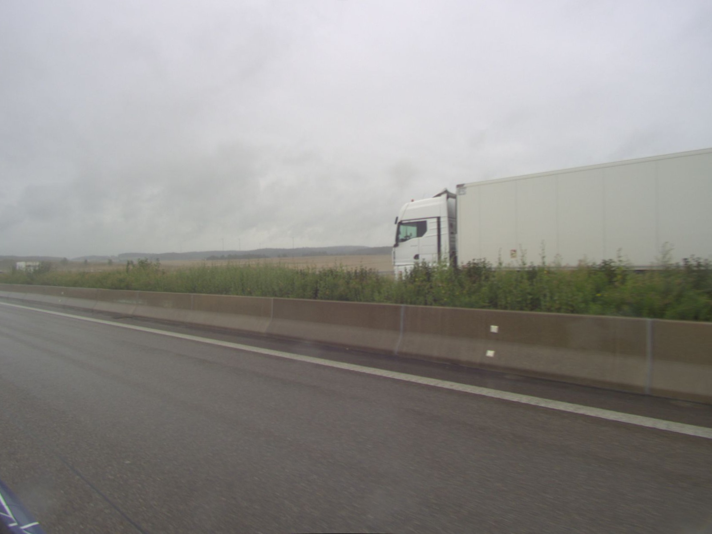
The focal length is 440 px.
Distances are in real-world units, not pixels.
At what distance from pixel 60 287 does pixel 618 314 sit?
74.7 feet

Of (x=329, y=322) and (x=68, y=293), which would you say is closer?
(x=329, y=322)

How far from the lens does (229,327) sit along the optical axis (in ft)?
34.9

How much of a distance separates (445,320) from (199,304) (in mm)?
7369

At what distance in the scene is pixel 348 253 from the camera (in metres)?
9.34

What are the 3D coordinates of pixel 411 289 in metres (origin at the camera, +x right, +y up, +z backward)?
(0.99, -0.40, -7.93)

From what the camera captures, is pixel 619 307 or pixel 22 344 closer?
pixel 619 307

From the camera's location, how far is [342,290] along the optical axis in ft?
29.9

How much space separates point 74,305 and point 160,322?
7.66m

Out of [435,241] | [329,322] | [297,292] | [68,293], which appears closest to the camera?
[329,322]

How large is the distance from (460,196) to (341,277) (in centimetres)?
733

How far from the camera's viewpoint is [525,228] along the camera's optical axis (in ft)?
45.1

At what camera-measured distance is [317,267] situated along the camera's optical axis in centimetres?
995

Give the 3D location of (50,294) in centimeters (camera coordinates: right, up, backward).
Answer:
(-1444, -128, -2063)

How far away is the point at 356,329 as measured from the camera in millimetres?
8142

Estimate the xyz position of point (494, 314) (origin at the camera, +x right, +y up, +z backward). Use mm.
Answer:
(2009, -675, -6514)

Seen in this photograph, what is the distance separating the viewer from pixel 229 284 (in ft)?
38.5

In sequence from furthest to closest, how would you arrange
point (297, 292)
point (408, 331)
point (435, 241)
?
1. point (435, 241)
2. point (297, 292)
3. point (408, 331)

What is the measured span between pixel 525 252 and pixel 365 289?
7.00 metres

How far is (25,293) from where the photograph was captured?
23581mm

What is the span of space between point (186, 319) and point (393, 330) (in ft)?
22.4

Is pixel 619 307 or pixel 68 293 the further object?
pixel 68 293

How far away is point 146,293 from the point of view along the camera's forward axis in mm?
14366
